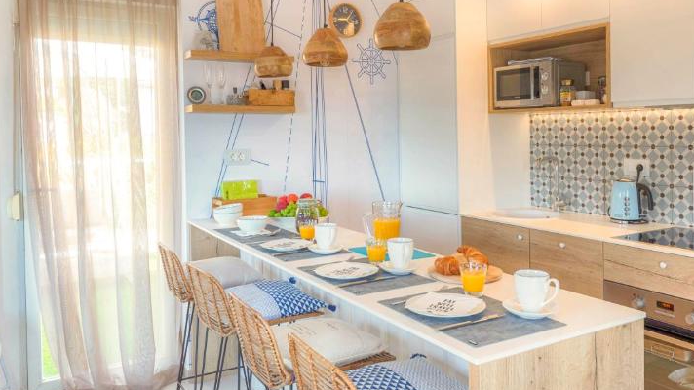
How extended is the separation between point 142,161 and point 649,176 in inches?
113

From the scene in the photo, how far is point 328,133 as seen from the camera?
14.2 feet

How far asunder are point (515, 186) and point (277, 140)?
5.36 feet

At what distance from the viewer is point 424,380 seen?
1.86 metres

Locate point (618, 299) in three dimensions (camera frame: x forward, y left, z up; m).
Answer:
(2.96, -1.31, -0.50)

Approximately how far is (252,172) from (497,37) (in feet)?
5.87

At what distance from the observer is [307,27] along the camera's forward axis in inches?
165

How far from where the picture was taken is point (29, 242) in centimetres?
343

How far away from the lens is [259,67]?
3.25 metres

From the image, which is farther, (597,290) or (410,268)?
(597,290)

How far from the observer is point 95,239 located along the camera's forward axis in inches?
139

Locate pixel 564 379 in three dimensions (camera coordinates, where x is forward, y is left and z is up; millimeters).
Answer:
(1645, -581, -492)

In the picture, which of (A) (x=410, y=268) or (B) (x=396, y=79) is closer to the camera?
(A) (x=410, y=268)

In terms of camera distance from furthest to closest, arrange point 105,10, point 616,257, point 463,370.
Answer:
point 105,10 → point 616,257 → point 463,370

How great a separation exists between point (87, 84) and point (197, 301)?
4.87ft

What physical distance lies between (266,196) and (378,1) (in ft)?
5.41

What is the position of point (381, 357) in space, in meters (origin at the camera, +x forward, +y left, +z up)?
(2.20, -0.12, -0.57)

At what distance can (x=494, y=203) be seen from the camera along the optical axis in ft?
13.6

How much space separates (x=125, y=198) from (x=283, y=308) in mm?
1485

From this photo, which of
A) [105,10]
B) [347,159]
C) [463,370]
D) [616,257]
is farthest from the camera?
[347,159]

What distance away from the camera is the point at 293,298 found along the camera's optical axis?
267cm

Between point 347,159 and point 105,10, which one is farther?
point 347,159

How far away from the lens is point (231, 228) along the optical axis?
11.4 feet
